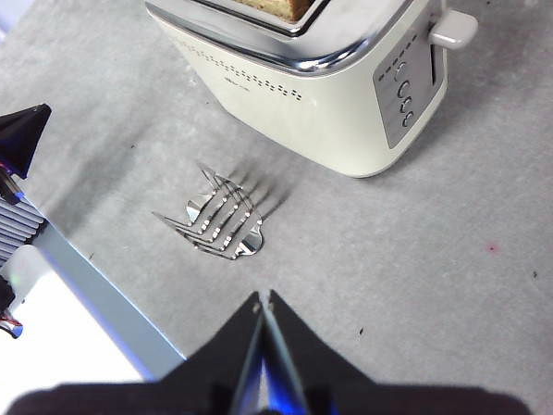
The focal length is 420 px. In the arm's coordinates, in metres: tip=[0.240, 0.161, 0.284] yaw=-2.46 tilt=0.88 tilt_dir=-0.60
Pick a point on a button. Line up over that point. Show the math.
Button: at (403, 88)
Where the gripper would land: (368, 392)
Error right in the image: about 0.062 m
Error up in the image: about 0.208 m
Image right, in the arm's axes = (cos(yaw), sin(yaw)) = (cos(-2.46), sin(-2.46)) = (-0.777, -0.630)
Image up, in the arm's axes = (-sin(yaw), cos(yaw)) = (0.630, -0.777)
Move = error right * image right + error up * image up = 0.062 * (-0.777, -0.630) + 0.208 * (0.630, -0.777) = (0.083, -0.201) m
Target = tip + move = (0.240, 0.161) + (0.083, -0.201) = (0.323, -0.040) m
Distance to move = sqrt(0.083^2 + (-0.201)^2) = 0.217 m
Lined up before the move (within 0.02 m)? 0.217 >= 0.02, so no
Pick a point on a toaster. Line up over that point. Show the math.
Toaster: at (342, 83)
Where the gripper would land: (368, 392)
Error right in the image: about 0.020 m, after correcting for the viewing angle (in raw pixels, the point is left of the landing spot)
Error up in the image: about 0.182 m
Image right, in the arm's axes = (cos(yaw), sin(yaw)) = (cos(-2.46), sin(-2.46)) = (-0.777, -0.630)
Image up, in the arm's axes = (-sin(yaw), cos(yaw)) = (0.630, -0.777)
Move = error right * image right + error up * image up = 0.020 * (-0.777, -0.630) + 0.182 * (0.630, -0.777) = (0.099, -0.154) m
Target = tip + move = (0.240, 0.161) + (0.099, -0.154) = (0.339, 0.007) m
Distance to move = sqrt(0.099^2 + (-0.154)^2) = 0.183 m
Lined up before the move (within 0.02 m)? 0.183 >= 0.02, so no
